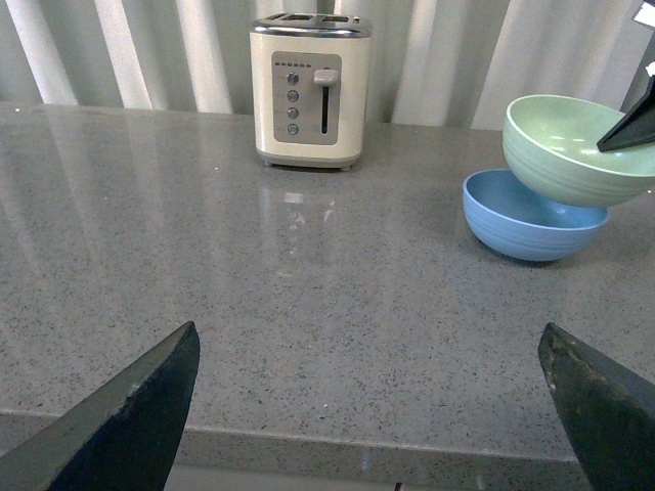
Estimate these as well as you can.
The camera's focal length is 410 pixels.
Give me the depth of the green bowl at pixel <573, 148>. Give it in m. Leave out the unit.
0.415

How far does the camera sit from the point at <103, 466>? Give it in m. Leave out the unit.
0.064

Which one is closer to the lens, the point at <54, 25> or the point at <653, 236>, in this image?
point at <653, 236>

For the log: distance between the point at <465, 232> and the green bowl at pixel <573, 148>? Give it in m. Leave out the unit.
0.136

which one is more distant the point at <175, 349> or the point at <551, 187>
point at <551, 187>

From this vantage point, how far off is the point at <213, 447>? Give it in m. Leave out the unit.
0.244

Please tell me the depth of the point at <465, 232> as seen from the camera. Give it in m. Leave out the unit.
0.447

